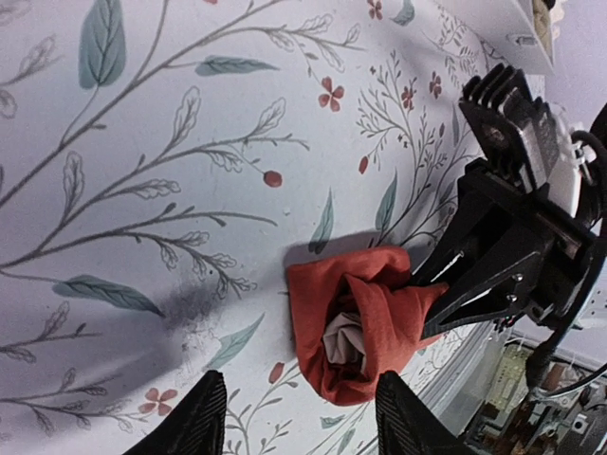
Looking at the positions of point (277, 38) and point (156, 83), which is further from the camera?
point (277, 38)

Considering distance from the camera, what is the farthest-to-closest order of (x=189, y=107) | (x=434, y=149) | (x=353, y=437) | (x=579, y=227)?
(x=353, y=437), (x=434, y=149), (x=579, y=227), (x=189, y=107)

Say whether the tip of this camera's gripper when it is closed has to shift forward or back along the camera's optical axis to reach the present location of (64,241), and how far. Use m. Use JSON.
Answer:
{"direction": "back", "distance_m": 0.024}

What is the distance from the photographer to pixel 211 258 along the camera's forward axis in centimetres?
10.1

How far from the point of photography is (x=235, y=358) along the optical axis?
116 mm

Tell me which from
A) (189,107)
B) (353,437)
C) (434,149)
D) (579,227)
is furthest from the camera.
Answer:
(353,437)

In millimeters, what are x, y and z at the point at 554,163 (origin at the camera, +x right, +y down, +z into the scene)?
(111, -26, 110)

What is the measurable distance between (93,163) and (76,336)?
1.96 inches

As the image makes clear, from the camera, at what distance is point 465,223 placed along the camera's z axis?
0.524ft

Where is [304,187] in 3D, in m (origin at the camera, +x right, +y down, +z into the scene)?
(0.002, -0.013, 0.121)

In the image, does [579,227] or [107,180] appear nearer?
[107,180]

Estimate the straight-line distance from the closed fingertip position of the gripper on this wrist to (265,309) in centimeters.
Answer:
3.6

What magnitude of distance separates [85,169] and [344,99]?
0.323ft

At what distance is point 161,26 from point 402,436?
126mm

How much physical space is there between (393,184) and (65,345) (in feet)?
0.51

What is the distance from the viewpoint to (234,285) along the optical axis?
109 mm

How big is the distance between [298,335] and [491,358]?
658 mm

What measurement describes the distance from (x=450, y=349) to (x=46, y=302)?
35.0 centimetres

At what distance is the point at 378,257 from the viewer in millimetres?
142

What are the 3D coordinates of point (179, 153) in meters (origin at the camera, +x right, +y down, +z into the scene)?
(-0.034, -0.020, 0.087)

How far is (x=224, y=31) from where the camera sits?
0.09 metres

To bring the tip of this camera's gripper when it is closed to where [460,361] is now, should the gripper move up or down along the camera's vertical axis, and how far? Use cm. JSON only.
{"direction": "down", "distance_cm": 12.7}

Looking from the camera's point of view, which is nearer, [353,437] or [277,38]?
[277,38]

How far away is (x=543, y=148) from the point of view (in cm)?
10.2

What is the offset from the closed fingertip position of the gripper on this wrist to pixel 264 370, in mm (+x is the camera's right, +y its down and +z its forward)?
(-16, 11, 34)

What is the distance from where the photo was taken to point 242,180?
0.10m

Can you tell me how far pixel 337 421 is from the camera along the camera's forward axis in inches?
7.12
